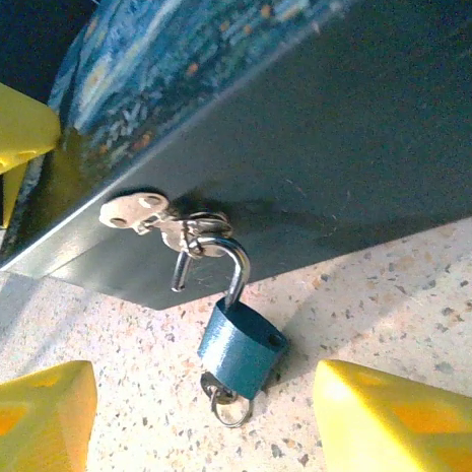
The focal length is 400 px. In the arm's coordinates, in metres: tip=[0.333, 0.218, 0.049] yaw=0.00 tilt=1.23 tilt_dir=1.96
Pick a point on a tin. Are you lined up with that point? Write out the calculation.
Tin: pixel (359, 137)
Where the gripper would land, going straight down: (307, 403)
Error right in the picture ≈ 0.052 m
Error up in the picture ≈ 0.035 m
Picture right, in the arm's axes = (cos(yaw), sin(yaw)) = (cos(0.00), sin(0.00)) = (1.000, 0.000)
Picture up, in the arm's axes = (-sin(yaw), cos(yaw)) = (0.000, 1.000)
Move = error right × picture right + error up × picture up = 0.052 × (1.000, 0.000) + 0.035 × (0.000, 1.000) = (0.052, 0.035) m
Target = tip + move = (0.333, 0.218) + (0.052, 0.035) = (0.385, 0.253) m
Distance to move = √(0.052² + 0.035²) = 0.063 m
Lined up (within 0.02 m)? 0.063 ≥ 0.02, so no
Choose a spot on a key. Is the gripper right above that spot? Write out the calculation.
Key: pixel (225, 403)
Where the gripper would land, going straight down: (307, 403)
Error right in the picture ≈ -0.033 m
Error up in the picture ≈ 0.005 m
Picture right, in the arm's axes = (cos(yaw), sin(yaw)) = (cos(0.00), sin(0.00)) = (1.000, 0.000)
Picture up, in the arm's axes = (-sin(yaw), cos(yaw)) = (0.000, 1.000)
Move = error right × picture right + error up × picture up = -0.033 × (1.000, 0.000) + 0.005 × (0.000, 1.000) = (-0.033, 0.005) m
Target = tip + move = (0.333, 0.218) + (-0.033, 0.005) = (0.300, 0.223) m
Distance to move = √((-0.033)² + 0.005²) = 0.033 m
Lined up (within 0.02 m)? 0.033 ≥ 0.02, so no
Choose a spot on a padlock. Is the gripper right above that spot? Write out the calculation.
Padlock: pixel (243, 344)
Where the gripper would land, going straight down: (307, 403)
Error right in the picture ≈ -0.007 m
Error up in the picture ≈ 0.016 m
Picture right, in the arm's axes = (cos(yaw), sin(yaw)) = (cos(0.00), sin(0.00)) = (1.000, 0.000)
Picture up, in the arm's axes = (-sin(yaw), cos(yaw)) = (0.000, 1.000)
Move = error right × picture right + error up × picture up = -0.007 × (1.000, 0.000) + 0.016 × (0.000, 1.000) = (-0.007, 0.016) m
Target = tip + move = (0.333, 0.218) + (-0.007, 0.016) = (0.326, 0.234) m
Distance to move = √((-0.007)² + 0.016²) = 0.017 m
Lined up (within 0.02 m)? 0.017 < 0.02, so yes
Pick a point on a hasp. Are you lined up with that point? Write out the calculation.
Hasp: pixel (138, 211)
Where the gripper would land, going straight down: (307, 403)
Error right in the picture ≈ -0.001 m
Error up in the picture ≈ 0.039 m
Picture right, in the arm's axes = (cos(yaw), sin(yaw)) = (cos(0.00), sin(0.00)) = (1.000, 0.000)
Picture up, in the arm's axes = (-sin(yaw), cos(yaw)) = (0.000, 1.000)
Move = error right × picture right + error up × picture up = -0.001 × (1.000, 0.000) + 0.039 × (0.000, 1.000) = (-0.001, 0.039) m
Target = tip + move = (0.333, 0.218) + (-0.001, 0.039) = (0.332, 0.257) m
Distance to move = √((-0.001)² + 0.039²) = 0.039 m
Lined up (within 0.02 m)? 0.039 ≥ 0.02, so no
